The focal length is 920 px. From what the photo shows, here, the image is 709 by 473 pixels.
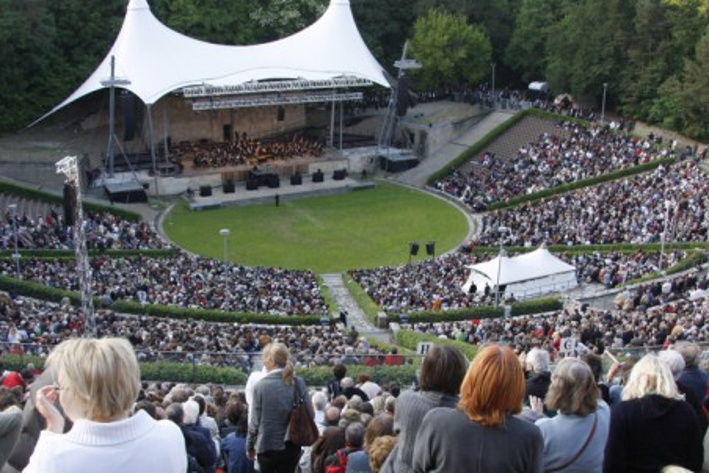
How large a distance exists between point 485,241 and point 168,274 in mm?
12014

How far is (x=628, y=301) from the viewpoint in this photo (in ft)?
80.9

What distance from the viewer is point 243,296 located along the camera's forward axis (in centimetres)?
2603

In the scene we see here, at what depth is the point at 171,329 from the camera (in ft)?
70.4

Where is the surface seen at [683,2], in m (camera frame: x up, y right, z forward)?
(10.87, 15.27, 43.87)

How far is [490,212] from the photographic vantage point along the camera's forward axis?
124ft

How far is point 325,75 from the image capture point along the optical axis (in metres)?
39.5

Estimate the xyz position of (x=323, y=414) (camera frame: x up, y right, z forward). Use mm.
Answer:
(-1966, -338, 10107)

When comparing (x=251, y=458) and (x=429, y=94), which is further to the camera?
(x=429, y=94)

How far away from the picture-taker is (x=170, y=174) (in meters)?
39.1

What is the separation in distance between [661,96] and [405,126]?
469 inches

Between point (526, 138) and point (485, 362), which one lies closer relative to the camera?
point (485, 362)

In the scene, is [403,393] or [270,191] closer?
[403,393]

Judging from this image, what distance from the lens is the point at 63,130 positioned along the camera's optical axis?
4141 centimetres

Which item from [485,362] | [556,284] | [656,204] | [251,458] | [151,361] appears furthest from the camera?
[656,204]

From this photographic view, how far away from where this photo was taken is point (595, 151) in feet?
136

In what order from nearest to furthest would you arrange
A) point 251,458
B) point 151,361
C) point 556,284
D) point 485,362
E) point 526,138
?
point 485,362 → point 251,458 → point 151,361 → point 556,284 → point 526,138

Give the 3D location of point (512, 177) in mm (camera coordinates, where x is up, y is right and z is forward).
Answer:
(2532, 6824, 40332)

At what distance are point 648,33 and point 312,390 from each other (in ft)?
120

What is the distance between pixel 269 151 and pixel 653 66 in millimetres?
18377

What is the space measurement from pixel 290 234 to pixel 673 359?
94.3 feet

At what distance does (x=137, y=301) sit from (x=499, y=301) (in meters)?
10.3

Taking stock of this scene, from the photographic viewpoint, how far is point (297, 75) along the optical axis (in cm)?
3876
